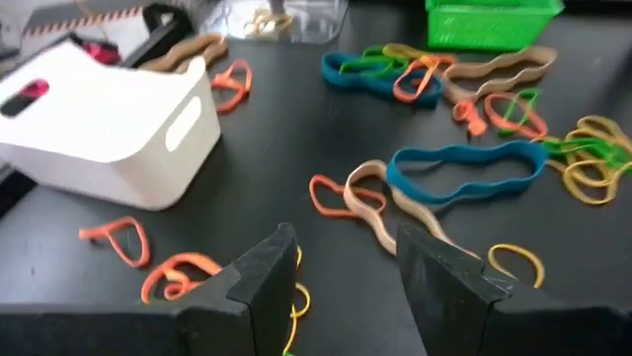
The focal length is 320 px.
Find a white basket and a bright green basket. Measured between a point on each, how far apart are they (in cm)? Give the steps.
White basket: pixel (113, 138), depth ≈ 36.2 cm
Bright green basket: pixel (470, 24), depth ≈ 39.8 cm
Difference in the image plane ≈ 45.1 cm
Depth difference = 39.8 - 36.2 = 3.6 cm
Distance = √(difference in the image plane² + depth difference²) = √(45.1² + 3.6²) = 45.2 cm
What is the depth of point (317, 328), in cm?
22.9
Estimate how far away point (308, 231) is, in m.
0.278
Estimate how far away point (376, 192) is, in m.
0.298
